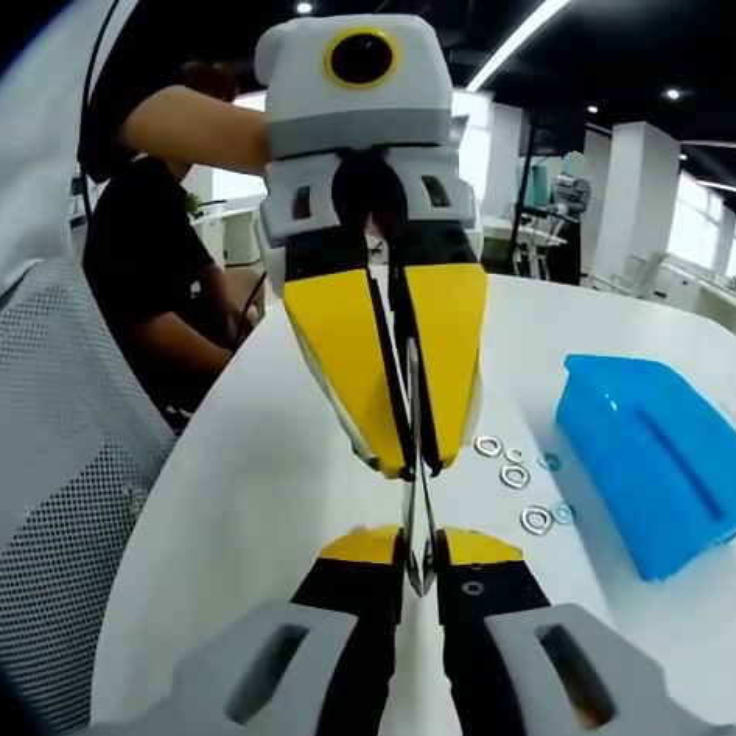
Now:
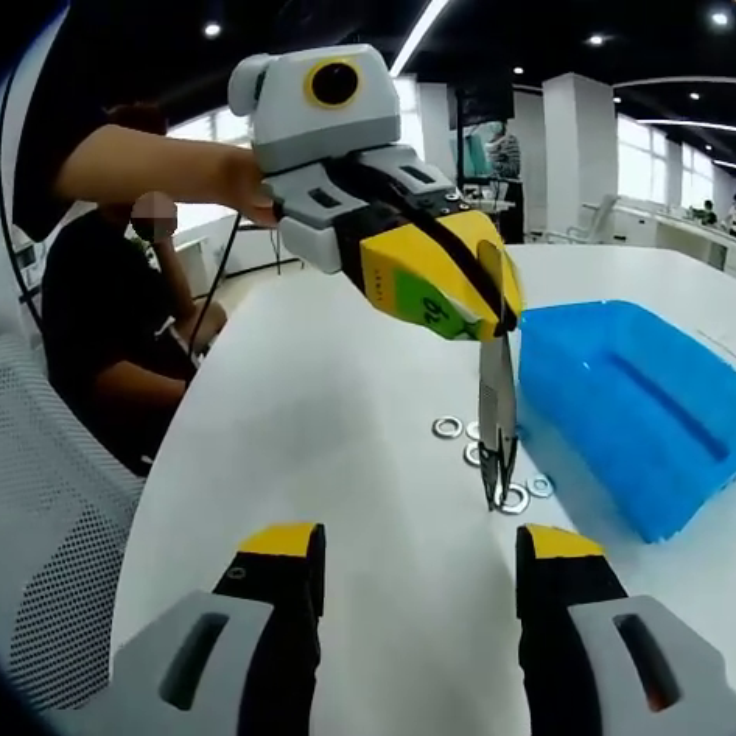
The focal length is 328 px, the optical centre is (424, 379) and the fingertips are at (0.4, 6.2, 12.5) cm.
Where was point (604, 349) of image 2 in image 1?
[634, 403]
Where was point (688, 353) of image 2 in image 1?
[707, 421]
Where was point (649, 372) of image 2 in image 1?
[670, 432]
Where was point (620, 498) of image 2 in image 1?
[627, 536]
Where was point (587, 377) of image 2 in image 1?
[615, 424]
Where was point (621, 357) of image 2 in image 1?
[647, 413]
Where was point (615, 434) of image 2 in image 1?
[635, 480]
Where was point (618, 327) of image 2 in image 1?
[649, 385]
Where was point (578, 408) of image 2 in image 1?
[604, 450]
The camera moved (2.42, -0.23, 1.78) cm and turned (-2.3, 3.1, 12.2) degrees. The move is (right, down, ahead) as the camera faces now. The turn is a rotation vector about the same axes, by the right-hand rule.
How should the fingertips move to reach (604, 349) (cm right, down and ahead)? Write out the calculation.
Match in image 1: (634, 403)
Lens distortion: too large to triangulate
Depth by eye ≈ 24.9 cm
Right of the camera ≈ 15.4 cm
Down from the camera ≈ -2.6 cm
Offset = (right, down, depth) - fingertips = (15.4, -2.6, 24.9) - (0.4, 6.2, 12.5) = (15.0, -8.8, 12.4) cm
Between the fingers? no
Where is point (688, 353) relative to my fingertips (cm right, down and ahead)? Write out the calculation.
Match in image 1: (707, 421)
Lens distortion: too large to triangulate
Depth by eye ≈ 18.1 cm
Right of the camera ≈ 19.2 cm
Down from the camera ≈ -1.9 cm
Offset = (right, down, depth) - fingertips = (19.2, -1.9, 18.1) - (0.4, 6.2, 12.5) = (18.8, -8.1, 5.6) cm
Between the fingers? no
